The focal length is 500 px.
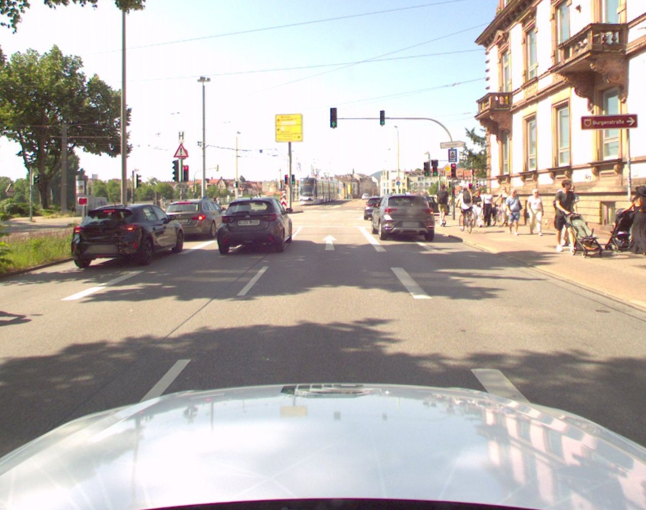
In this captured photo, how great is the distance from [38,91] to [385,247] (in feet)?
118

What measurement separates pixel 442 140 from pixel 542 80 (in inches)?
311

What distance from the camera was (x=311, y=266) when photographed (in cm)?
1071

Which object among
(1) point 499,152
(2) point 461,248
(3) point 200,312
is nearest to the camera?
(3) point 200,312

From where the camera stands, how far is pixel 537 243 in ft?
48.2

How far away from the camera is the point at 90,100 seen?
3904 centimetres

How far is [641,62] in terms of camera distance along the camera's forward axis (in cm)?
1392

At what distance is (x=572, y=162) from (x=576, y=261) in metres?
8.76

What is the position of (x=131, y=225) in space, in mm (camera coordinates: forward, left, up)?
(11449, 4407, 686)

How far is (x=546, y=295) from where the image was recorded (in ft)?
25.5

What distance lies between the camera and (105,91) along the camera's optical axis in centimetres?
3969

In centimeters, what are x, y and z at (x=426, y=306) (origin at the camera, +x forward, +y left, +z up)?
(705, -140, -67)

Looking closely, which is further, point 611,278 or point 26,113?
point 26,113

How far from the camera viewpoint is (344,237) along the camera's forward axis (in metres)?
17.7

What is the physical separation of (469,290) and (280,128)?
35.0 metres

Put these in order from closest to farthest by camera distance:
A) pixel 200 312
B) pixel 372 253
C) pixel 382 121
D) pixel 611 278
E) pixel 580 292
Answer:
pixel 200 312 → pixel 580 292 → pixel 611 278 → pixel 372 253 → pixel 382 121

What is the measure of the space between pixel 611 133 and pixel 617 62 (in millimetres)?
2617

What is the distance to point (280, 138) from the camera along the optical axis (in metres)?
41.0

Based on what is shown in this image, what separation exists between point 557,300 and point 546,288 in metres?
0.87

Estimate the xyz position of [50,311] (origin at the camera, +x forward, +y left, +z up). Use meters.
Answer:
(7.08, 3.79, -0.76)

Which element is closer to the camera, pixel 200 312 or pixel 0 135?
pixel 200 312

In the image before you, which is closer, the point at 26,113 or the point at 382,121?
the point at 382,121

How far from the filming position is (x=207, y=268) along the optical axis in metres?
10.8
